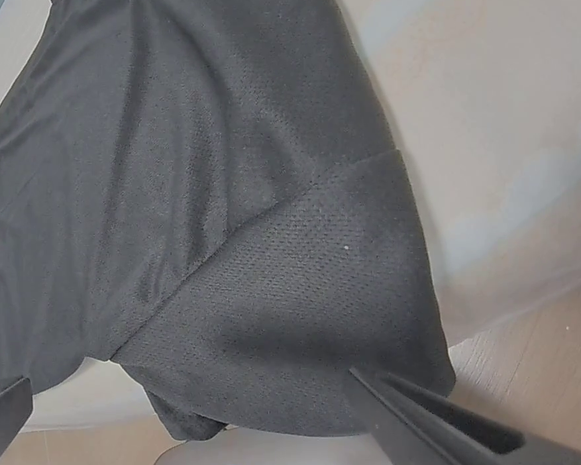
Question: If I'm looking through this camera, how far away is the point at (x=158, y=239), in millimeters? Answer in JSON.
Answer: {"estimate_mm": 153}

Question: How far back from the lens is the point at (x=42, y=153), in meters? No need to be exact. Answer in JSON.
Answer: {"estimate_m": 0.24}

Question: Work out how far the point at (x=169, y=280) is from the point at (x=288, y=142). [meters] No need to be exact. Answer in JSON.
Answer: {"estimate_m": 0.08}

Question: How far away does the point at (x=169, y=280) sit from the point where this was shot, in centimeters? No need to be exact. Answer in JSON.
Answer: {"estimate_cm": 14}

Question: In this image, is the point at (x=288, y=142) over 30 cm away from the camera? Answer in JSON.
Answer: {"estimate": false}

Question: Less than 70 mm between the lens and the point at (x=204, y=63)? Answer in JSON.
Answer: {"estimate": false}

